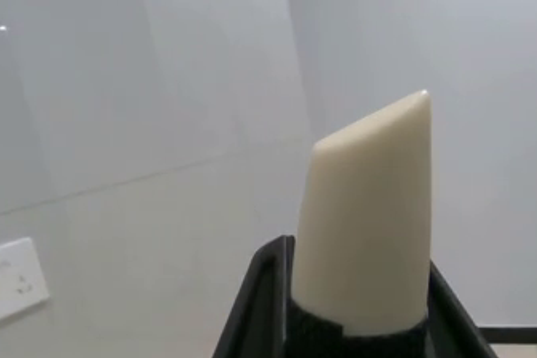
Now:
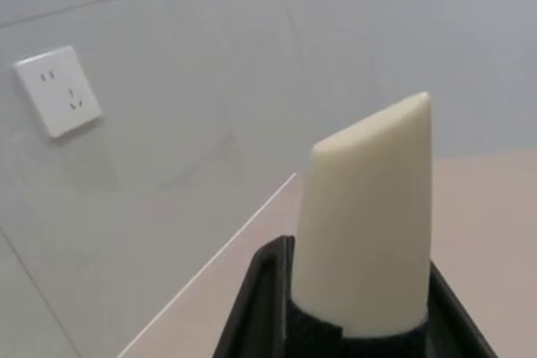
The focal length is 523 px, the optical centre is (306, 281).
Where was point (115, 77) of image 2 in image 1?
[70, 263]
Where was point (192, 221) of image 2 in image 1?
out of view
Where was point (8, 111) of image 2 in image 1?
out of view
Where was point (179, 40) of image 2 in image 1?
[140, 228]
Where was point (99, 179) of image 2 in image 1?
out of view
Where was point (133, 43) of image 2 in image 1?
[93, 232]
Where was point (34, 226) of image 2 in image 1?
out of view
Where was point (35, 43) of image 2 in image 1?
out of view
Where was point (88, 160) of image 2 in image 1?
[27, 340]
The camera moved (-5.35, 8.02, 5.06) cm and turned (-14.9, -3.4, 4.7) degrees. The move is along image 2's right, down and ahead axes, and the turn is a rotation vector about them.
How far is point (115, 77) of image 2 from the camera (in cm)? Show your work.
Same point in image 1: (70, 263)
Lens distortion: small
Without the rotation = (70, 263) rotated by (14.9, 3.4, -4.7) degrees = (92, 144)
Parallax in y = 144 - 77 = 67 px
Pixels from centre = 144 - 281 = -137 px
Depth = (focal length * move down - pixels from centre * move ahead) / parallax = (523 * 8.02 - (-137) * 5.06) / 67 = (4194.46 - (-693.22)) / 67 = 4887.68 / 67 = 73.0 cm
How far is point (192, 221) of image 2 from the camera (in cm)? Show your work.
Same point in image 1: out of view, so can't triangulate
Depth: about 85.5 cm
